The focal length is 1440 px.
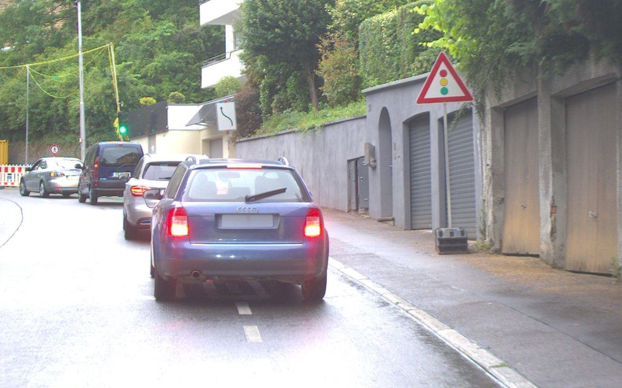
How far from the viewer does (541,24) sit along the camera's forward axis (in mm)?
14155

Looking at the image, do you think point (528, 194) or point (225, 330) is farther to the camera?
point (528, 194)

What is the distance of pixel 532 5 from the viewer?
1428 centimetres

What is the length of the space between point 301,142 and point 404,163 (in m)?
11.6

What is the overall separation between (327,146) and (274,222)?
21.7 metres

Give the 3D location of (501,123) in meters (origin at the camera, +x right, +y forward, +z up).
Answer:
(2.71, 20.37, 1.00)

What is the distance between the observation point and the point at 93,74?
65311 millimetres

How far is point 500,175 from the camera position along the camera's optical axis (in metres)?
20.4

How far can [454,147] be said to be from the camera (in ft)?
67.1

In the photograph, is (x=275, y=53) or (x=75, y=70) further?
(x=75, y=70)

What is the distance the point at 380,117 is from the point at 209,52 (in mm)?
40038

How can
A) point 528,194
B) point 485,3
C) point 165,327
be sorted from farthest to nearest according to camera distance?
point 528,194
point 485,3
point 165,327

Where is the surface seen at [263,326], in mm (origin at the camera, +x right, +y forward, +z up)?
(-426, 12827, -1173)

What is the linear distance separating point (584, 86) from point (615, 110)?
0.56 meters

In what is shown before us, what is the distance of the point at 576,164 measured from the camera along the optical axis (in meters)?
17.3

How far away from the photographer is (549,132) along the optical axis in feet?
60.8

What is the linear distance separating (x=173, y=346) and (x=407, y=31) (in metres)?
20.8

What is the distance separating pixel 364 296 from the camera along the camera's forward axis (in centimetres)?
1526

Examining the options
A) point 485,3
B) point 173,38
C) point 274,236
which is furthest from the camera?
point 173,38

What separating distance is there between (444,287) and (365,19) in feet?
71.5

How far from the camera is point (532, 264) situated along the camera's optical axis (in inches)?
698

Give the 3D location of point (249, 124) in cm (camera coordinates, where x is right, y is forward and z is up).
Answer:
(-189, 4447, 213)

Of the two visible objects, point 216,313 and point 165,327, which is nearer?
point 165,327
